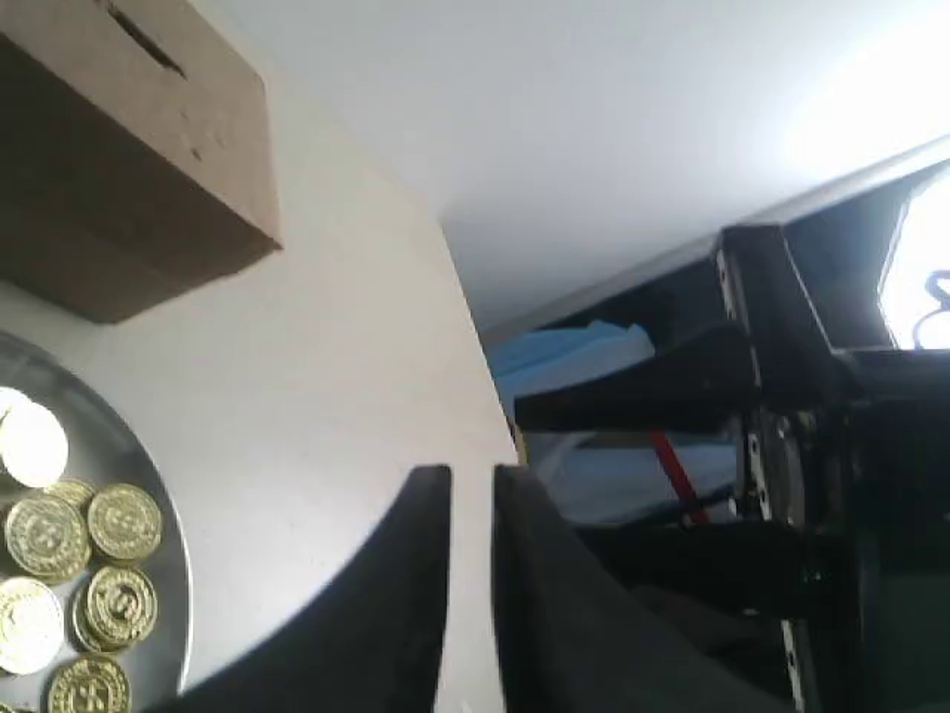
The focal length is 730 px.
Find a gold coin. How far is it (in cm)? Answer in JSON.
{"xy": [123, 513], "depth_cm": 33.1}
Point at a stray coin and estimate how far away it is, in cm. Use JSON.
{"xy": [48, 541], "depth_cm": 29.7}
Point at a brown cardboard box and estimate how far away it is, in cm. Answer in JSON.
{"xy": [137, 178], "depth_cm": 29.9}
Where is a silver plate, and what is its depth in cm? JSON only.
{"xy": [107, 453], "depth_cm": 33.7}
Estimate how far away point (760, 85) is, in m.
1.055
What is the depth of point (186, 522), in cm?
37.5
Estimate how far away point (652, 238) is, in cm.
138.6
